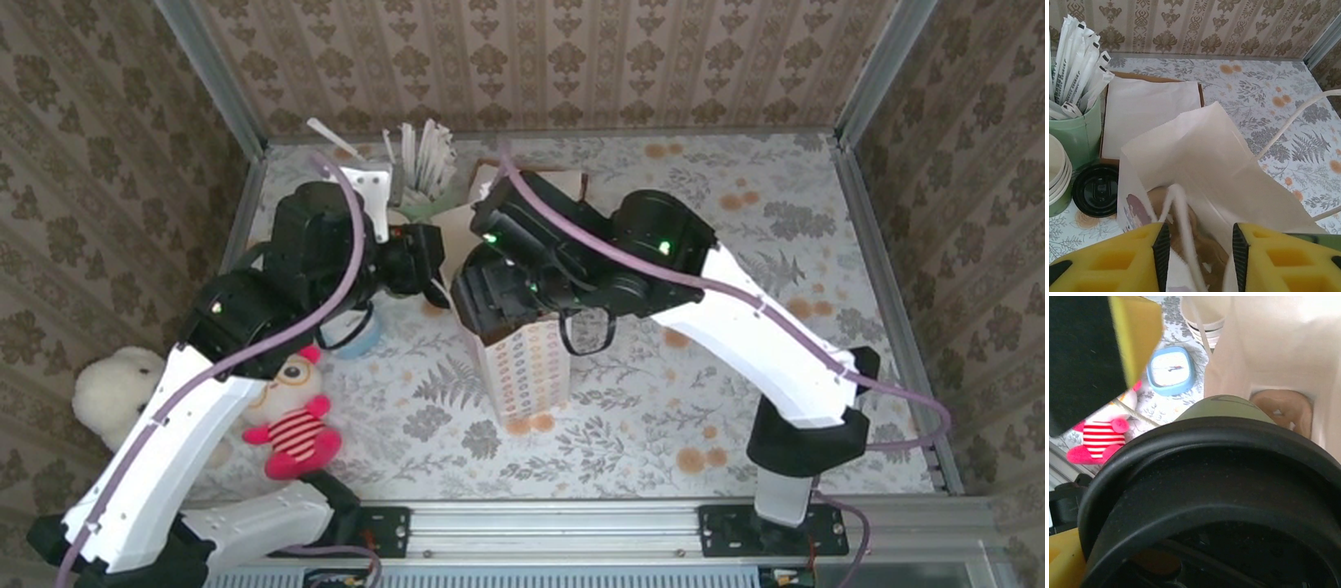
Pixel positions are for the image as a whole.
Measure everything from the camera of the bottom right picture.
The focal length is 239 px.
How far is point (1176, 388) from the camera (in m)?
0.47
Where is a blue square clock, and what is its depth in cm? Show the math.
Pixel: (1171, 370)
Edge pixels: (1170, 347), (1170, 395)
Span in the image = 395 - 347 = 48 px
Real span ≈ 10.1 cm
Distance = focal length · real span / span in the image = 239 · 10.1 / 48 = 50.3 cm
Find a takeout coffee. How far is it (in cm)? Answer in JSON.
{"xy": [1223, 496], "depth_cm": 4.9}
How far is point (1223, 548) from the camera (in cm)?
6.2
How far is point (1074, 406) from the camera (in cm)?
9.0
